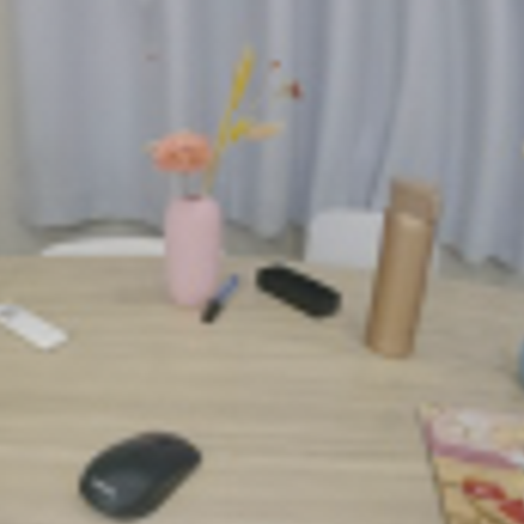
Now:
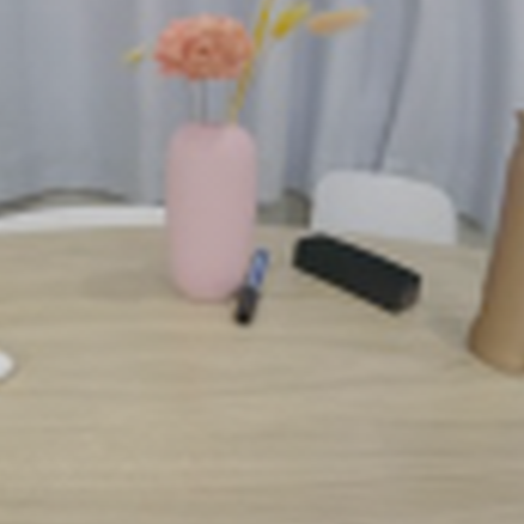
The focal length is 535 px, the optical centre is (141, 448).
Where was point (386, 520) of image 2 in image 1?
[256, 421]
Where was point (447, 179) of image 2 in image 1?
hidden
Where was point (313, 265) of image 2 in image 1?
[268, 285]
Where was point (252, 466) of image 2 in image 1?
[188, 392]
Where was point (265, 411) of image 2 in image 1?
[204, 368]
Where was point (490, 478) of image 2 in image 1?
[337, 410]
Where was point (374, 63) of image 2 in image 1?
[366, 116]
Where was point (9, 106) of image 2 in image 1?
[69, 149]
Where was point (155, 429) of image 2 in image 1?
[140, 373]
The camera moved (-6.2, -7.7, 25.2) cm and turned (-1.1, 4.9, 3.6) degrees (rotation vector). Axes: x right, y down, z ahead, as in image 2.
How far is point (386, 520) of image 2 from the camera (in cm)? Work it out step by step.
In image 1: (256, 421)
Lens distortion: too large to triangulate
Estimated depth: about 25.0 cm
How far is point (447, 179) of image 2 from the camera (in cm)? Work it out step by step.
In image 1: hidden, so can't triangulate
Estimated depth: about 88.0 cm
